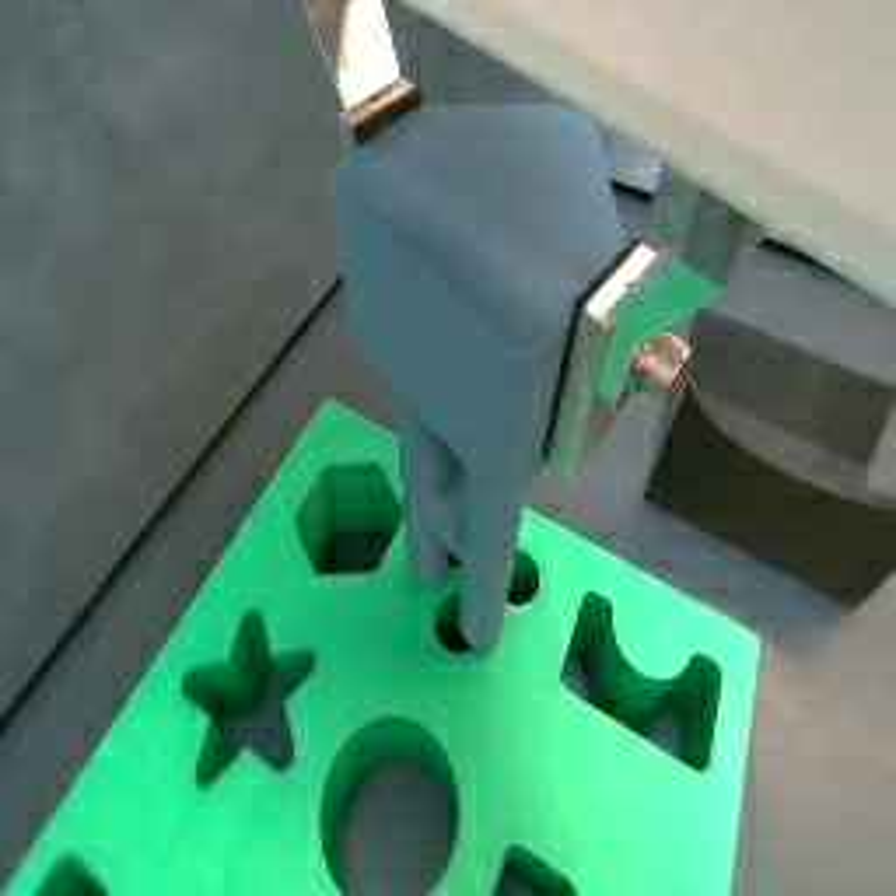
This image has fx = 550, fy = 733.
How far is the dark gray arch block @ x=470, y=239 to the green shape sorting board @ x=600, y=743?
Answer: About 0.166 m
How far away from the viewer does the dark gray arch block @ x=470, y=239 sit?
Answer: About 0.128 m
